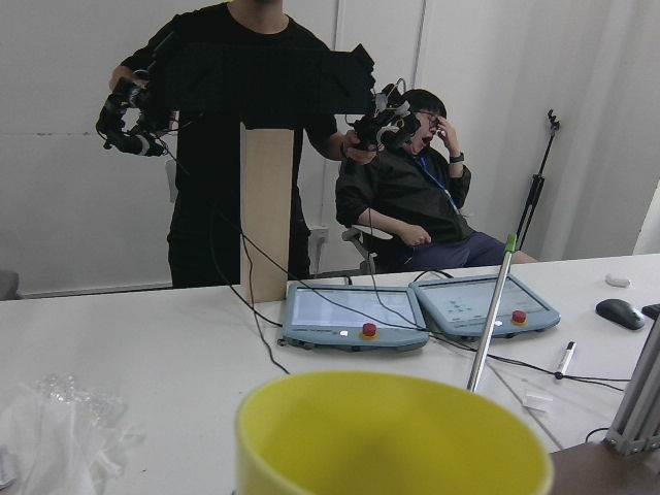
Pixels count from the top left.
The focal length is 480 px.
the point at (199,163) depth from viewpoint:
1.21 m
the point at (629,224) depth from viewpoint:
2.51 m
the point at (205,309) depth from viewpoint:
1.08 m
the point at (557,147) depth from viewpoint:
2.82 m
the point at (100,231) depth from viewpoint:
2.24 m
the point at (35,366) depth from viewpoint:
0.87 m
